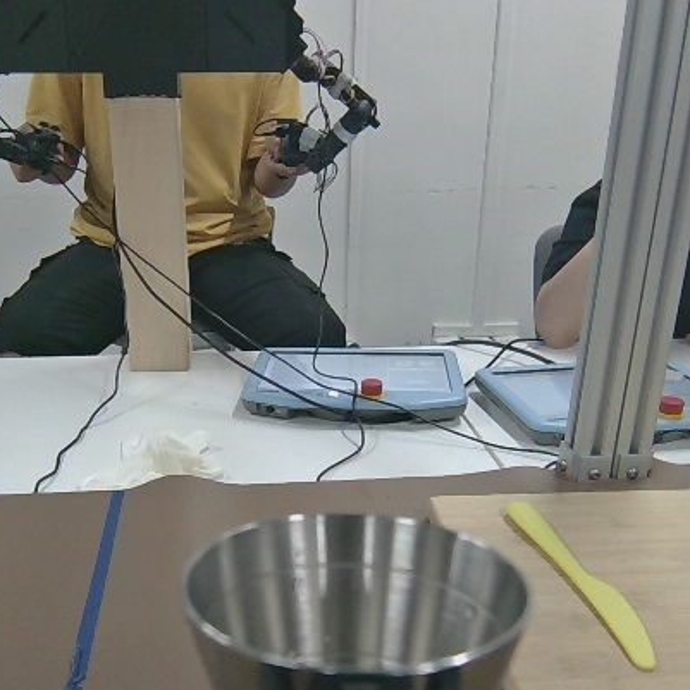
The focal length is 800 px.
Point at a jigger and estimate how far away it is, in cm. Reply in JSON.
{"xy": [357, 635], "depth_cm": 14.4}
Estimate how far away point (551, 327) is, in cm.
133.1
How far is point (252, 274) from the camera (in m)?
1.505
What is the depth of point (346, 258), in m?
2.519
